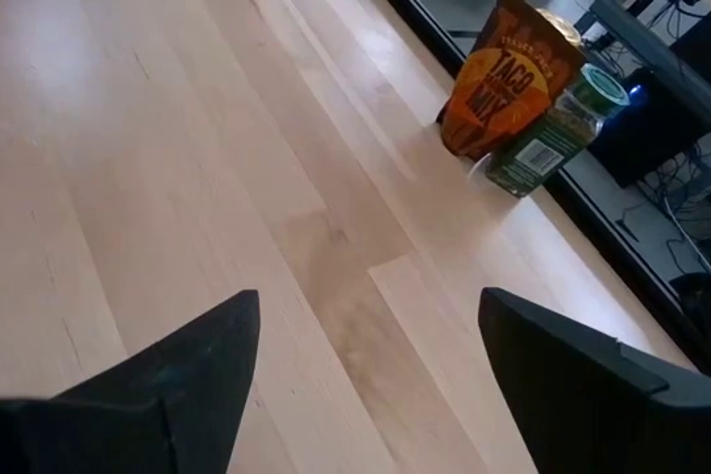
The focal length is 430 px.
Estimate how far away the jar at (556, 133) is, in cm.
34.4
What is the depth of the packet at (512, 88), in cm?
34.3
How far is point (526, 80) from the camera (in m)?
0.323
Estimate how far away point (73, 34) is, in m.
0.282
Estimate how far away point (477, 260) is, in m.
0.315
